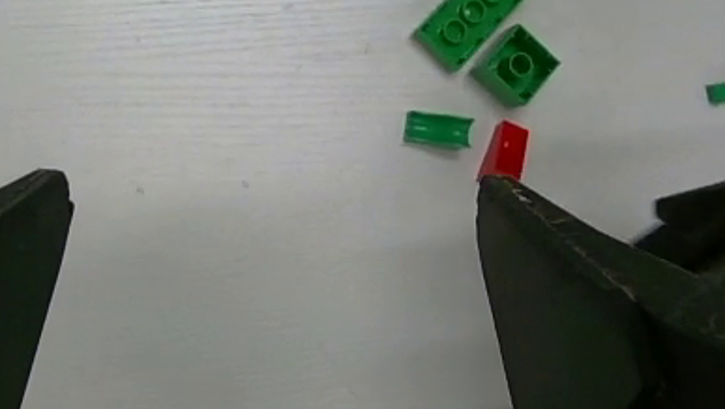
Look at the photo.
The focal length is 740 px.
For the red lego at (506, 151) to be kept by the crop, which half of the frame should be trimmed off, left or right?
Left
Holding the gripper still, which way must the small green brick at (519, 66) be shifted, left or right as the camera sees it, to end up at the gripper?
Left
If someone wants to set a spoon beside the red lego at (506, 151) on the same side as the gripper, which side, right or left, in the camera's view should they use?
Left
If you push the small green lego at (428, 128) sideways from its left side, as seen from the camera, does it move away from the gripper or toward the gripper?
Away from the gripper
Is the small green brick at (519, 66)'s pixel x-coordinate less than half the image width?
No
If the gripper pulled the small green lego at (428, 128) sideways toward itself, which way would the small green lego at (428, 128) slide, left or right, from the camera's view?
Left
